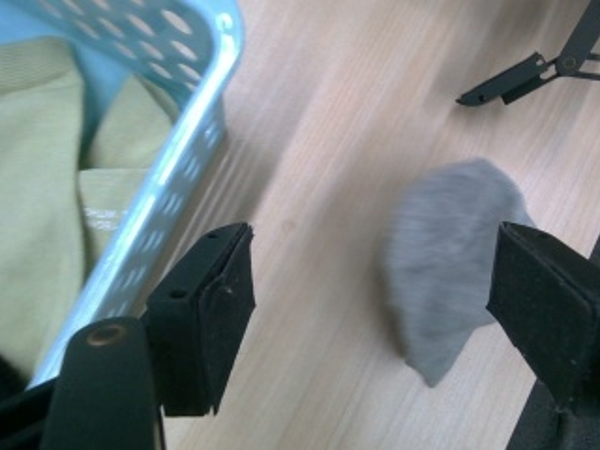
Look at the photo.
Measured from the camera, the blue basket at 188,141 is 0.104 metres away.
Between the point at 49,184 and the grey cloth at 450,254, the object deeper in the scene is the grey cloth at 450,254.
The depth of the point at 229,252 is 0.090 metres.
The range from the camera to the point at 375,357 is 0.193 metres.
The camera sees the point at 582,315 at a depth of 0.064 metres.
Along the camera's viewing axis, the point at 119,17 is 0.136 metres out.
